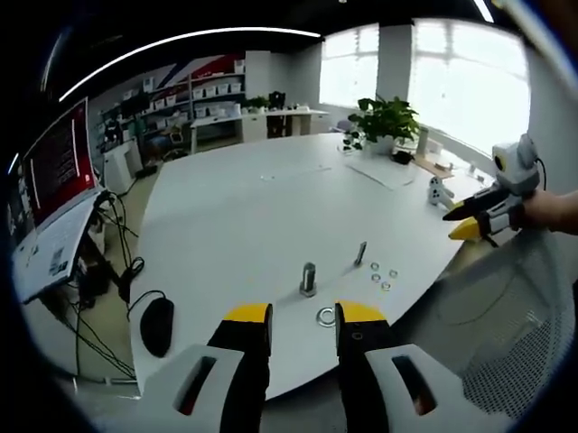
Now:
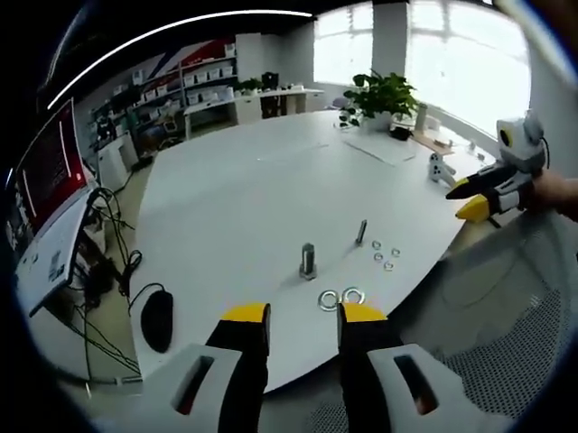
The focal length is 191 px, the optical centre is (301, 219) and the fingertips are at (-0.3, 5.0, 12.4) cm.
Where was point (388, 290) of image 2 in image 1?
[385, 308]
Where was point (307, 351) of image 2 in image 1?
[307, 362]
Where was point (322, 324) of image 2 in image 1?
[321, 338]
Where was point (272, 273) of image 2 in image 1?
[272, 287]
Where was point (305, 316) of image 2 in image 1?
[305, 331]
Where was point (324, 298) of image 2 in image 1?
[323, 315]
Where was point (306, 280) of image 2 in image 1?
[306, 297]
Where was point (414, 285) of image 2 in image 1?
[411, 304]
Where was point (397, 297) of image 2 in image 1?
[394, 315]
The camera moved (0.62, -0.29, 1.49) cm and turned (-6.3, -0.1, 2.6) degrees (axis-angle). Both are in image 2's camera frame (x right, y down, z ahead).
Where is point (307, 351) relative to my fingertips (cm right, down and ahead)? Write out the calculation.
In image 1: (307, 362)
Lens distortion: too large to triangulate
Depth by eye ≈ 21.8 cm
Right of the camera ≈ 0.8 cm
Down from the camera ≈ 18.2 cm
Offset = (right, down, depth) - fingertips = (0.8, 18.2, 21.8) - (-0.3, 5.0, 12.4) = (1.1, 13.2, 9.4) cm
Would the fingertips close on that exact spot? no
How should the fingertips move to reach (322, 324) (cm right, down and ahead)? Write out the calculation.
In image 1: (321, 338)
Lens distortion: too large to triangulate
Depth by eye ≈ 24.8 cm
Right of the camera ≈ 3.1 cm
Down from the camera ≈ 15.3 cm
Offset = (right, down, depth) - fingertips = (3.1, 15.3, 24.8) - (-0.3, 5.0, 12.4) = (3.4, 10.3, 12.4) cm
Would the fingertips close on that exact spot? no
